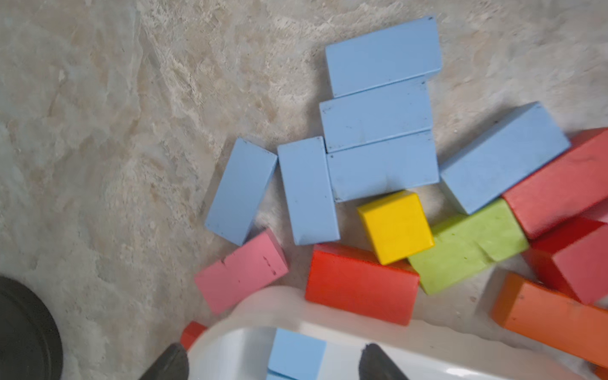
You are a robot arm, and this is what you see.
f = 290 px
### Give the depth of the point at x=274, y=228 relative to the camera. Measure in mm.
189 mm.

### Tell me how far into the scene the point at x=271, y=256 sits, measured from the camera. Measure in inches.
Approximately 6.9 in.

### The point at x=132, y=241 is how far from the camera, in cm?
Depth: 19.3 cm.

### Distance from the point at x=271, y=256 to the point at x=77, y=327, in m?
That's roughly 0.165 m.

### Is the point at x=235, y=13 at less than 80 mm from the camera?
no

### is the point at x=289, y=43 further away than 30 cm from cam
no

